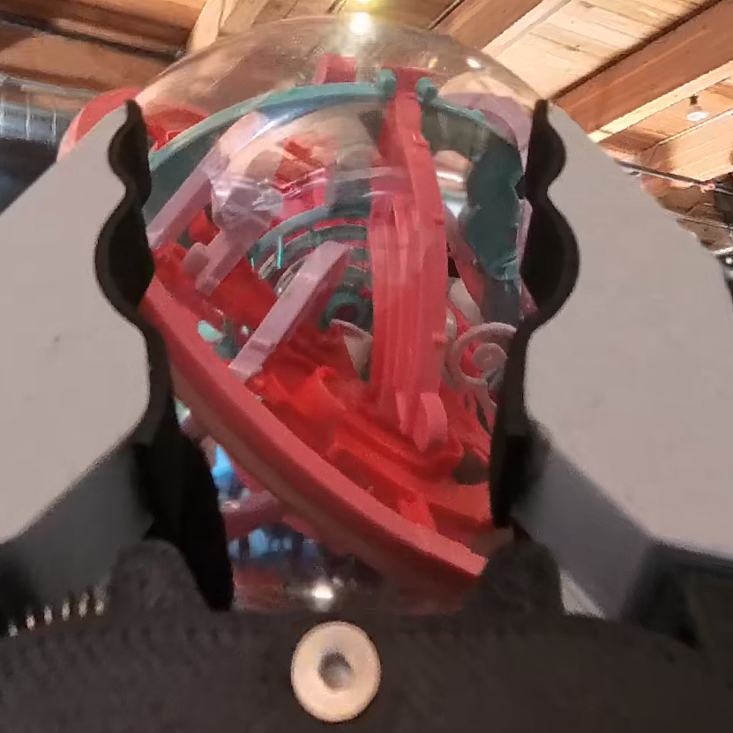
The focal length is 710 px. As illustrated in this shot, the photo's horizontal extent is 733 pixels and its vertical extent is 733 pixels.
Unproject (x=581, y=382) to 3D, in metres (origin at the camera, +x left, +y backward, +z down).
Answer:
(-0.023, -0.079, 0.000)

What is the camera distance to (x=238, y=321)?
0.141 meters

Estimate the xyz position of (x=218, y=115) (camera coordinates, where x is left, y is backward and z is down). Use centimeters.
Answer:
(3.2, -14.5, -5.5)

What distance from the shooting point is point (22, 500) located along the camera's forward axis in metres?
0.068

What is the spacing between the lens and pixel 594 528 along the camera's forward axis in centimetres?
7.2

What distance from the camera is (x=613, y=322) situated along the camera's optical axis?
0.278ft

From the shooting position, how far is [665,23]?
377.6cm

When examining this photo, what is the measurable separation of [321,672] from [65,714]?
0.017m

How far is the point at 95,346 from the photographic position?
0.080 metres

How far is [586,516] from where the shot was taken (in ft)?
0.236

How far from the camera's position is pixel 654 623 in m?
0.071

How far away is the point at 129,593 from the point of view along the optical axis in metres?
0.063

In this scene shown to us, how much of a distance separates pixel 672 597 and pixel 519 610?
1.4 cm

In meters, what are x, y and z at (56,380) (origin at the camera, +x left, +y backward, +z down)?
(0.033, -0.077, 0.000)
